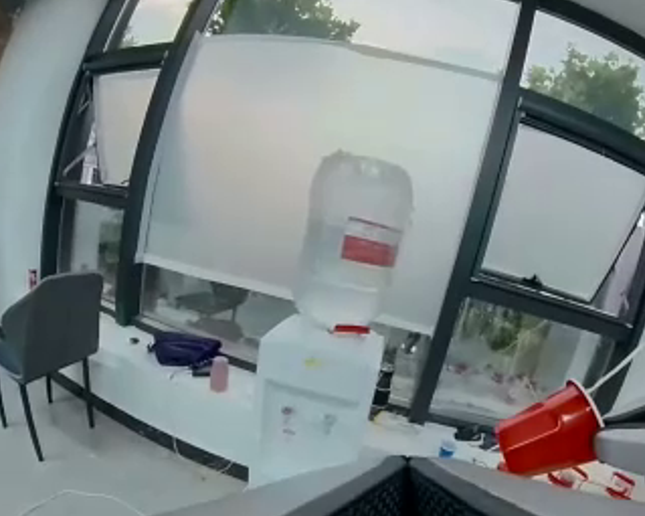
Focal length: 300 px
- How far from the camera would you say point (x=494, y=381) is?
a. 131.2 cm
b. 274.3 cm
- a
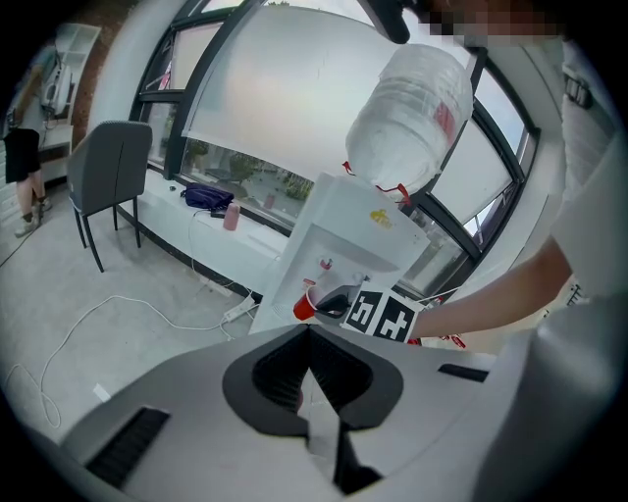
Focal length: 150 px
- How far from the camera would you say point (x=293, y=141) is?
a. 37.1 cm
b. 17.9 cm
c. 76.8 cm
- c
